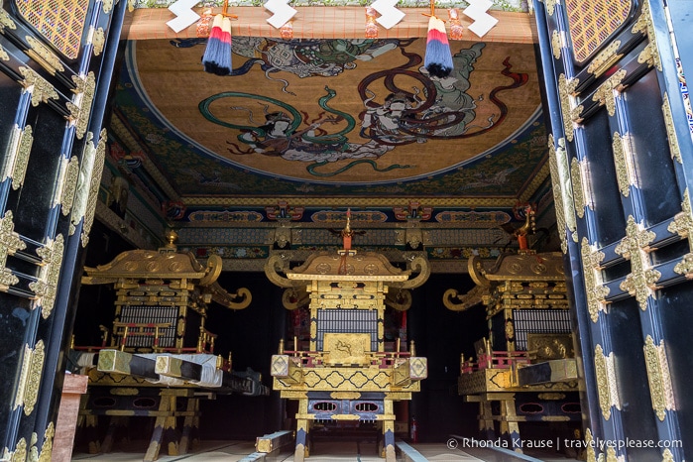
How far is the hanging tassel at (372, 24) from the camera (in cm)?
387.1
